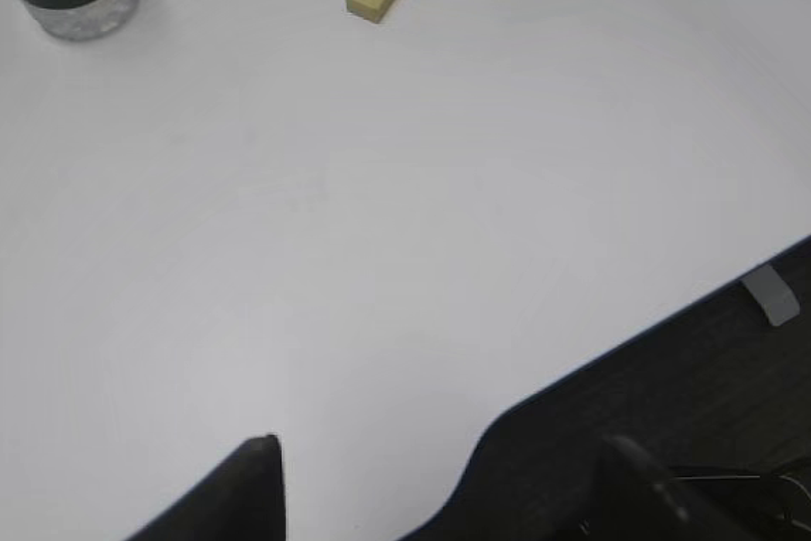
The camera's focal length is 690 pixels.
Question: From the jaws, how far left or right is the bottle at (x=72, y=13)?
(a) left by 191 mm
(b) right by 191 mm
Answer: (a) left by 191 mm

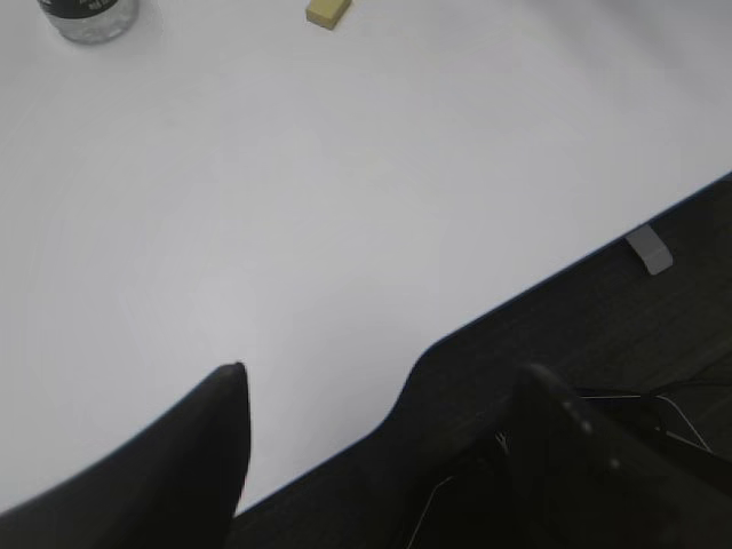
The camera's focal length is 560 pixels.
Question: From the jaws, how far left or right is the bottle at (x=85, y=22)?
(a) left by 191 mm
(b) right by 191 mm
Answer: (a) left by 191 mm

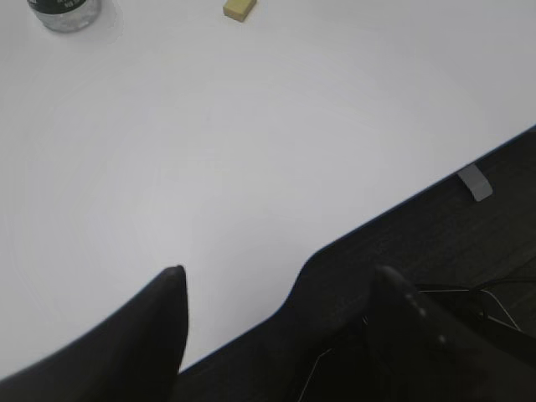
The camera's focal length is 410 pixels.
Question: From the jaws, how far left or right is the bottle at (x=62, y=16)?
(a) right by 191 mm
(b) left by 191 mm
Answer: (b) left by 191 mm

